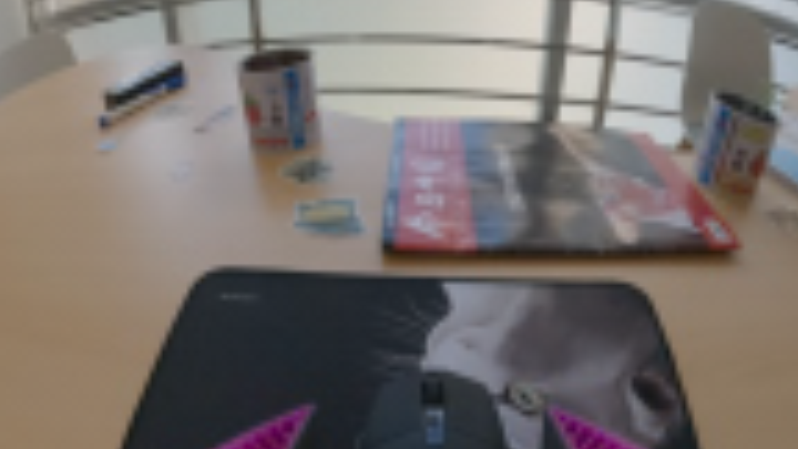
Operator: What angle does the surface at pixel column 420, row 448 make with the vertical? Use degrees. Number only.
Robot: 78
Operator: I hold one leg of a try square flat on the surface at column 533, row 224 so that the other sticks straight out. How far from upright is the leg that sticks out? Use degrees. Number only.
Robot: 1
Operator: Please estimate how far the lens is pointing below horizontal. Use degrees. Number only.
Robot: 37
